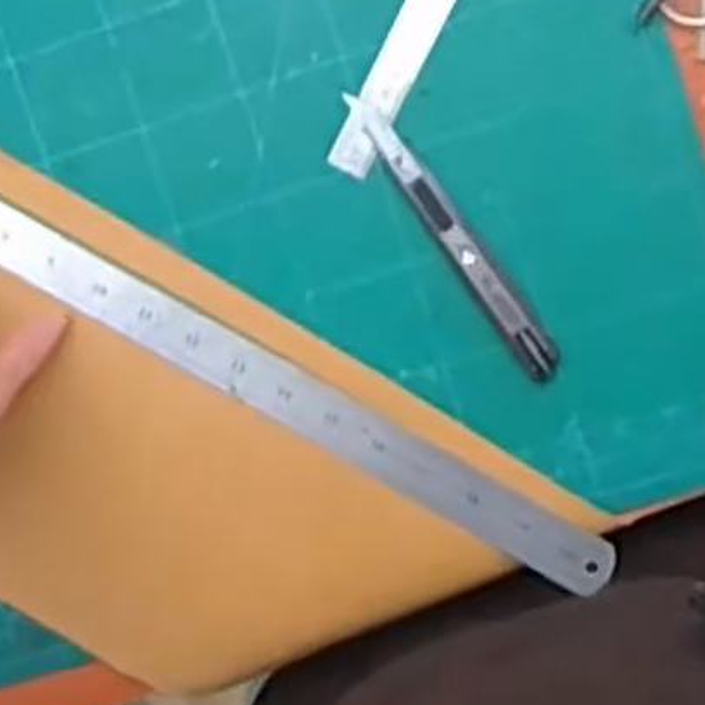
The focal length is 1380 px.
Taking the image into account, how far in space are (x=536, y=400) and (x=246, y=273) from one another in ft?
0.487

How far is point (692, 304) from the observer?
0.635 meters

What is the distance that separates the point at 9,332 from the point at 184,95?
0.450 feet

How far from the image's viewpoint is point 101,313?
2.144ft

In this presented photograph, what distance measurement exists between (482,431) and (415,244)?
9.4 cm

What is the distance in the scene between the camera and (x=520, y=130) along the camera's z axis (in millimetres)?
630

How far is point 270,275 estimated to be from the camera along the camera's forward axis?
64.7 cm

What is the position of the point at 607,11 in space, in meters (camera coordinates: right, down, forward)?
(0.113, -0.152, 0.613)

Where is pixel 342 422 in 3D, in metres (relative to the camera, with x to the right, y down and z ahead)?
(-0.005, 0.033, 0.653)

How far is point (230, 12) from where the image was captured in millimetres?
627

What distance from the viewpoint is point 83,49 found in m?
0.635

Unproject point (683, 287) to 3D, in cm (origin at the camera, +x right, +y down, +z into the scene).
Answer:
(15.0, -3.0, 63.4)

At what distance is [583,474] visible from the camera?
2.146ft

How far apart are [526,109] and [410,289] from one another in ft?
0.321

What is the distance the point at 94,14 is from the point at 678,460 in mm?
341

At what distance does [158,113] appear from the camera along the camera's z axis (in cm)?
63.6

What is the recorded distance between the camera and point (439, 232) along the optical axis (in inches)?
24.74

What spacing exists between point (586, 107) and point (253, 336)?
0.186 meters
